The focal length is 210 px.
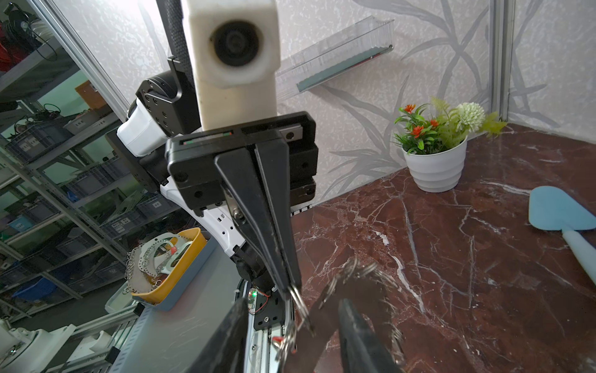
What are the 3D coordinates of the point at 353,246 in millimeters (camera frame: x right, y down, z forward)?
(153, 133, 509)

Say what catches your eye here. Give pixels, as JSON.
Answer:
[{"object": "keyring", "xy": [361, 291]}]

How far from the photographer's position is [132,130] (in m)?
0.299

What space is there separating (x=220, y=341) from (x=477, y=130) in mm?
596

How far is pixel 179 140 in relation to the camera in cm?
13.3

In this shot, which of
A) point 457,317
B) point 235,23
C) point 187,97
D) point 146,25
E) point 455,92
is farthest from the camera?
point 455,92

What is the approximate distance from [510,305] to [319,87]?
0.591 meters

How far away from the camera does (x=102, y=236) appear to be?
2.274 m

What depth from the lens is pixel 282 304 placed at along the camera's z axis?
0.457 meters

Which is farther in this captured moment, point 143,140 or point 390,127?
point 390,127

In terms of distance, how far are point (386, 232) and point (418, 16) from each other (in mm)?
534

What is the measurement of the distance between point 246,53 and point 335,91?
606mm

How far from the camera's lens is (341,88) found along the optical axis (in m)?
0.626

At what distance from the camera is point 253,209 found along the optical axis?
112 millimetres

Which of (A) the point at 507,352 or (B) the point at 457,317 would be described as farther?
(B) the point at 457,317

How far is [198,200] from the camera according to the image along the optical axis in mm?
150

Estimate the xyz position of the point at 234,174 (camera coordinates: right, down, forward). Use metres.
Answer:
(-0.032, -0.007, 0.118)

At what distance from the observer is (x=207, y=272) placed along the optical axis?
670 millimetres
